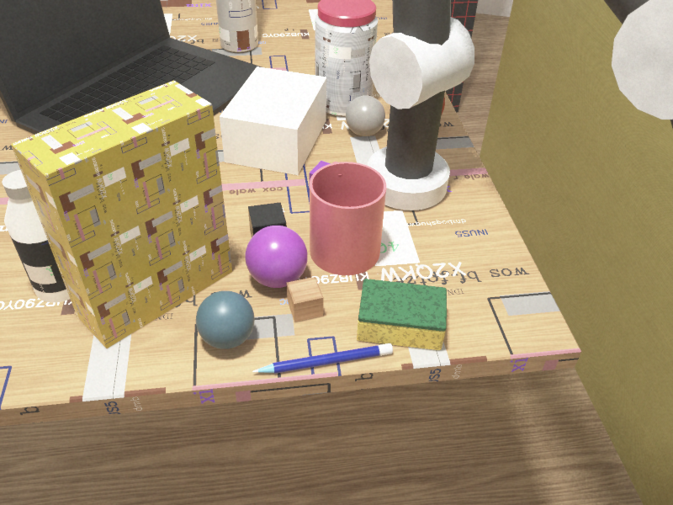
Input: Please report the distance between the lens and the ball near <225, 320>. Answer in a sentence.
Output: Looking through the camera, the ball near <225, 320> is about 23.3 inches away.
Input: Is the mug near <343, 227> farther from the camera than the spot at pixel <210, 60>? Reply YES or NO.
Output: NO
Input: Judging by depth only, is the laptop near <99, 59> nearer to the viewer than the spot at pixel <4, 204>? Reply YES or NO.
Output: NO
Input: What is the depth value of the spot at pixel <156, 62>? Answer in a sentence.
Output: The z-distance from the camera to the spot at pixel <156, 62> is 40.9 inches.
